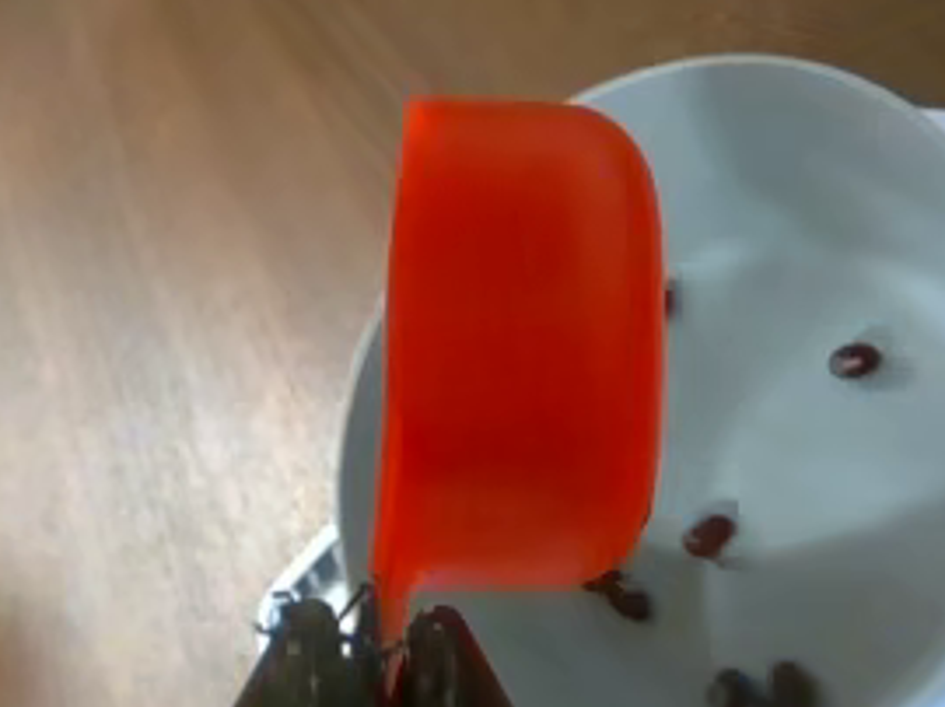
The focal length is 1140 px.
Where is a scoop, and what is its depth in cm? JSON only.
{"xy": [523, 253], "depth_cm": 9.5}
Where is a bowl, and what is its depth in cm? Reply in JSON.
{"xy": [841, 246], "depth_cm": 20.3}
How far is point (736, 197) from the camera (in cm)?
21.0
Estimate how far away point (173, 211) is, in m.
0.462
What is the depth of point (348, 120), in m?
0.406
